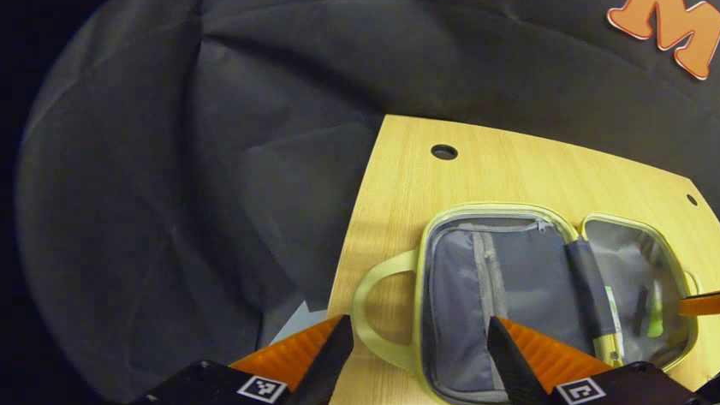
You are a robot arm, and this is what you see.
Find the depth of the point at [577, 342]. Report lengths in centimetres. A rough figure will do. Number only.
21

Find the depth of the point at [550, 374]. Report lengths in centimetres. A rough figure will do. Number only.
6

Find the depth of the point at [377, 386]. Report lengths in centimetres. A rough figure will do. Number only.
24

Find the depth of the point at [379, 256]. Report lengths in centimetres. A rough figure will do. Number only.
37

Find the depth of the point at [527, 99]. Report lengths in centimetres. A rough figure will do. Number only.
49

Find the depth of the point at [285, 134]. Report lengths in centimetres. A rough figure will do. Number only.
60

